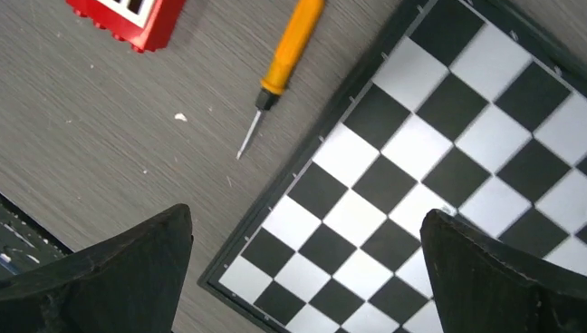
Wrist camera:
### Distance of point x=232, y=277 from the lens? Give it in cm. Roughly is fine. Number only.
35

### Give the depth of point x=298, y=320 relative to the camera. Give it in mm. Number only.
347

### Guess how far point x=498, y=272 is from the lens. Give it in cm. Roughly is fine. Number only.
9

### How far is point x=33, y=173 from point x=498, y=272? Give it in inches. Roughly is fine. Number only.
16

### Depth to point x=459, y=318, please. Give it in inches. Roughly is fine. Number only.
4

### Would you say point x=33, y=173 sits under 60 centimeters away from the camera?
yep

